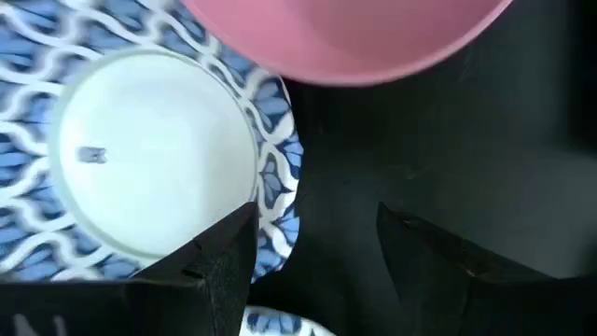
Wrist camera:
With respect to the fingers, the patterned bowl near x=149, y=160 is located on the left.
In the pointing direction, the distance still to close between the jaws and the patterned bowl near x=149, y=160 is 84 mm.
